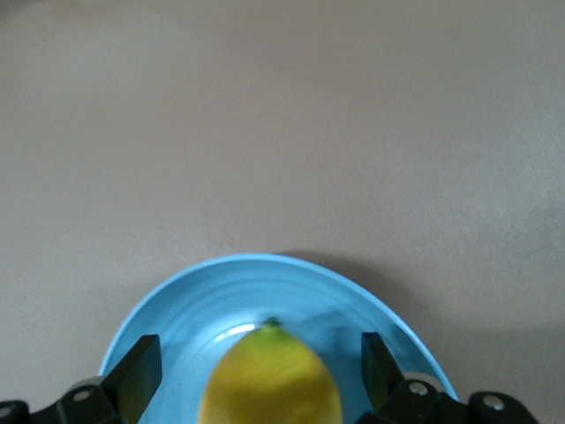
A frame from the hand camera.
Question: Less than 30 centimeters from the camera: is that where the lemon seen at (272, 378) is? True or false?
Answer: True.

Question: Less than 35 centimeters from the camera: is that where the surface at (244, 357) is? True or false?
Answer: True.

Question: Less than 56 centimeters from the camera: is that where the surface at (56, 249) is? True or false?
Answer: True.

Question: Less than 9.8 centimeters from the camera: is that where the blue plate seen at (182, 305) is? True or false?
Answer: False.

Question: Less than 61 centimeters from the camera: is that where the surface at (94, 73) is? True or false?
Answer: True.

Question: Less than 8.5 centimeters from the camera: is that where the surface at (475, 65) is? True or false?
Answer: False.

